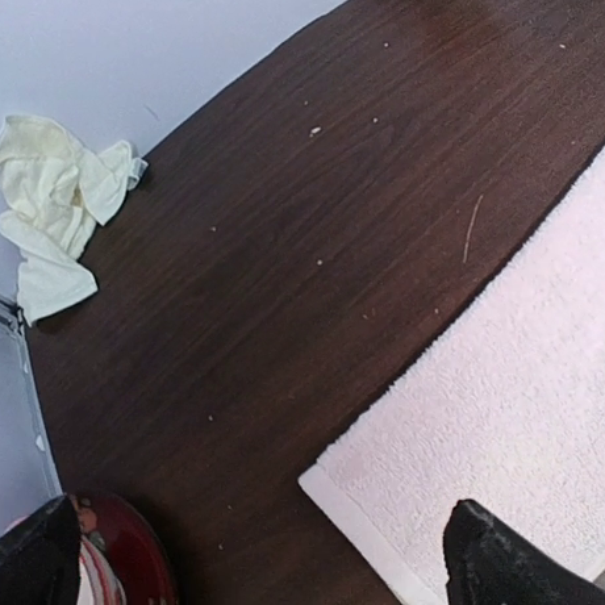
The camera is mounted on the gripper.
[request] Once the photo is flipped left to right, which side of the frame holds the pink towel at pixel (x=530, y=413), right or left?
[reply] left
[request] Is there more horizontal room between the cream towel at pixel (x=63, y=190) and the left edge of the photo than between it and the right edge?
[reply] no
